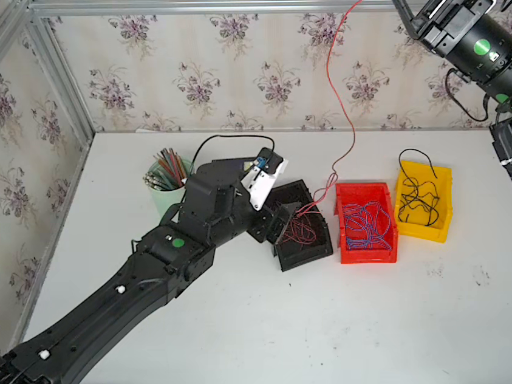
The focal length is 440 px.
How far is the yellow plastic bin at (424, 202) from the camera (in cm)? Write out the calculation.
Edge pixels: (424, 164), (424, 239)
Actual size ~ 18.1 cm
Size in the image = 239 - 164 = 75 px
Depth = focal length * actual size / size in the image = 440 * 18.1 / 75 = 106.2 cm
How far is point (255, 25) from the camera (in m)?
1.043
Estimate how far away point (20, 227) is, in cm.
97.0
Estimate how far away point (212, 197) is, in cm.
57.7
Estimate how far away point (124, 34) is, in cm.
106.0
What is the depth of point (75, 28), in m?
1.046
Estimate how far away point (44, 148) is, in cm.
108.2
